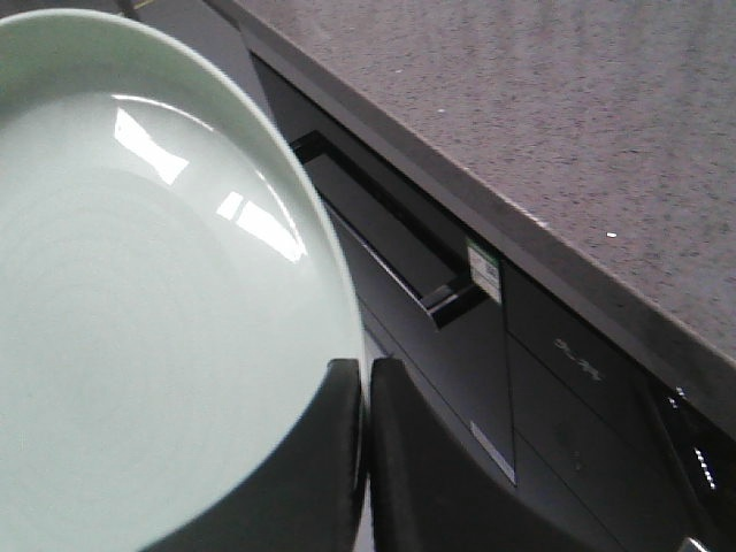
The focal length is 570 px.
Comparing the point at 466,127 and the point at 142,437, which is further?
the point at 466,127

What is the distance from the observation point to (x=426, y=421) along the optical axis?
0.090 meters

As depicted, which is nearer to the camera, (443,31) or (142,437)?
(142,437)

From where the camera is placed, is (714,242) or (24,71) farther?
(714,242)

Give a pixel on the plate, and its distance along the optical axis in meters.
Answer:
[150, 321], 0.161 meters

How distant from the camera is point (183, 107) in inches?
6.61

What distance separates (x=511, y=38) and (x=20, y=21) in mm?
444

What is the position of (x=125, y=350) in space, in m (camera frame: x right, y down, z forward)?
(-0.069, 0.026, 0.162)

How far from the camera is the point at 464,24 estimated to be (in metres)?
0.565

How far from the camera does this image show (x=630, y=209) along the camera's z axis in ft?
1.099

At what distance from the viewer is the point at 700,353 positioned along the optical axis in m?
0.302

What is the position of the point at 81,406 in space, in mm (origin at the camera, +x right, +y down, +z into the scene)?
(-81, 42, 162)

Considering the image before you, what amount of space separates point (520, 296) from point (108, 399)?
1.303 ft

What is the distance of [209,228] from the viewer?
161 mm

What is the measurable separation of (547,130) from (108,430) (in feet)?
1.127

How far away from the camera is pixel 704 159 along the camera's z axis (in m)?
0.346

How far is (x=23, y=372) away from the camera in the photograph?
0.164 m

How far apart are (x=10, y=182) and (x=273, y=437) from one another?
11.2 cm
